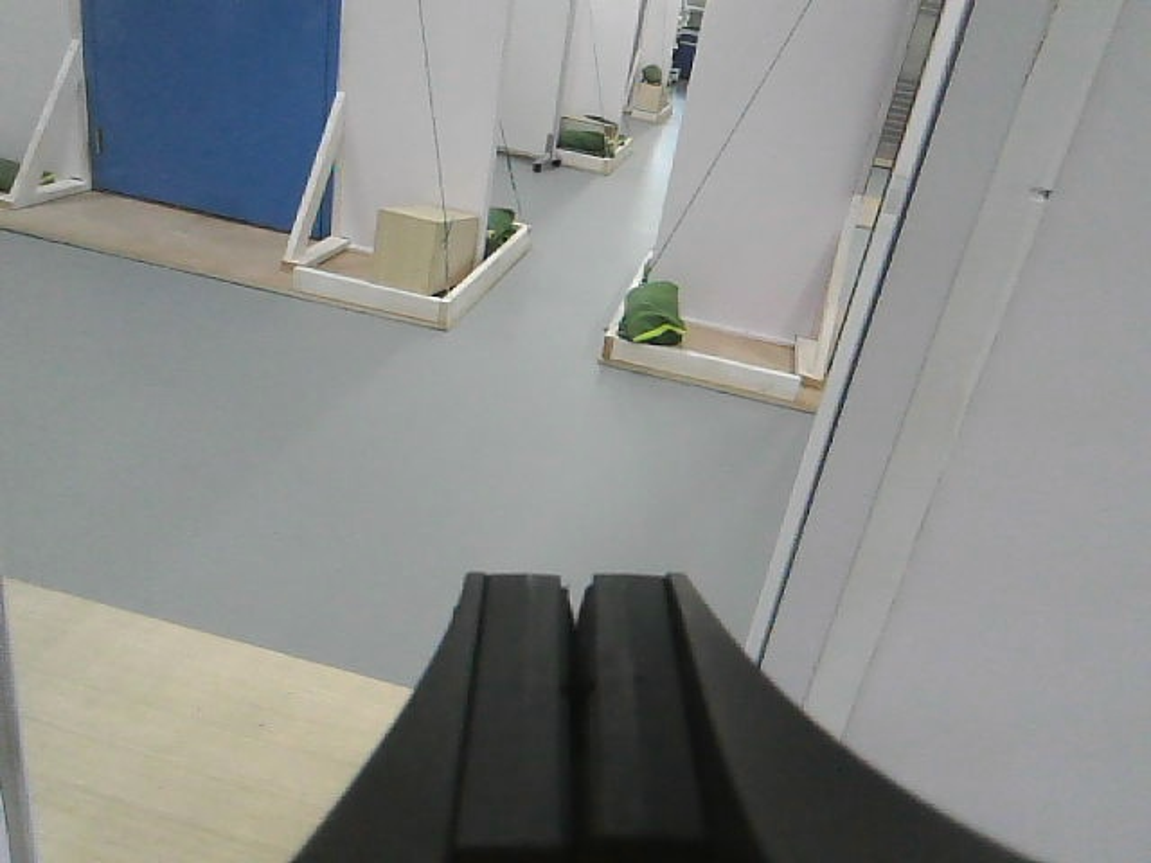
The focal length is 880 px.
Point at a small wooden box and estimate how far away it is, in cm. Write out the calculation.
Pixel: (409, 232)
Opposite edges: (420, 292), (430, 206)
Size in pixels = √((430 - 420)² + (292 - 206)²) = 87 px
Real size ≈ 29.2 cm
Distance from the camera = focal length × real size / size in pixels = 880 × 29.2 / 87 = 295.4 cm
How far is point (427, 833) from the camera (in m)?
0.069
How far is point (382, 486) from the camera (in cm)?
193.7
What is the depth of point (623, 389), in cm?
261.6
